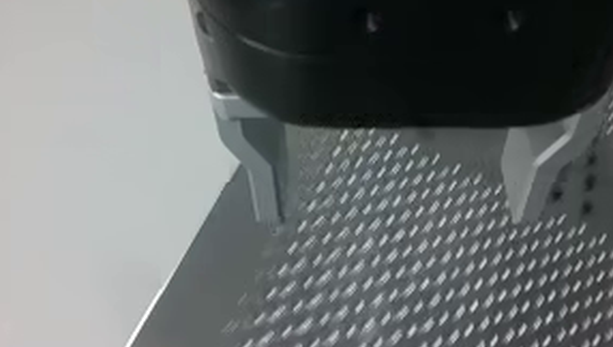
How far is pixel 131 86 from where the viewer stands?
1.742ft

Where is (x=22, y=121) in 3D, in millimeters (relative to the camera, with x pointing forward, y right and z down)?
(482, -202, -37)

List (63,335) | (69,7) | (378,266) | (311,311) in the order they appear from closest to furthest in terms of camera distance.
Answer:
(63,335) → (311,311) → (378,266) → (69,7)

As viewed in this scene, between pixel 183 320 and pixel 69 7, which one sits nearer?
pixel 183 320

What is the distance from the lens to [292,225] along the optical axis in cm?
47.5

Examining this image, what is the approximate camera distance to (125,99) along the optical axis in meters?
0.522

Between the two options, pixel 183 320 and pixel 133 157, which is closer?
pixel 183 320

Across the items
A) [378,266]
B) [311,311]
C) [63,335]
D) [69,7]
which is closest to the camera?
[63,335]

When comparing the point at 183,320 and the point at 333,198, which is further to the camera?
the point at 333,198

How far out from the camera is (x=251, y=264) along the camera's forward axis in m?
0.448

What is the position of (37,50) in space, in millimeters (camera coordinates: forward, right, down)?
(528, -209, -96)

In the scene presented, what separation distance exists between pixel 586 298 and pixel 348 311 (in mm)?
202

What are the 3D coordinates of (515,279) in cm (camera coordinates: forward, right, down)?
(49.7, 16.3, 8.3)

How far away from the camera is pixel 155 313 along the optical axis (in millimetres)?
411

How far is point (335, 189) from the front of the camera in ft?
1.655

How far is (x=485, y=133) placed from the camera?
58.3 cm

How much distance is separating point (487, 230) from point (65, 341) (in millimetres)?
319

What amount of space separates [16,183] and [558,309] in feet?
1.319

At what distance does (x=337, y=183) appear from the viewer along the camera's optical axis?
0.509m

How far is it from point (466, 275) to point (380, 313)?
8.2cm

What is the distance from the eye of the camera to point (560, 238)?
1.751ft

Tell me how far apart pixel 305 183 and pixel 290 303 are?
10.2cm

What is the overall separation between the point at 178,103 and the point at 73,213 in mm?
130
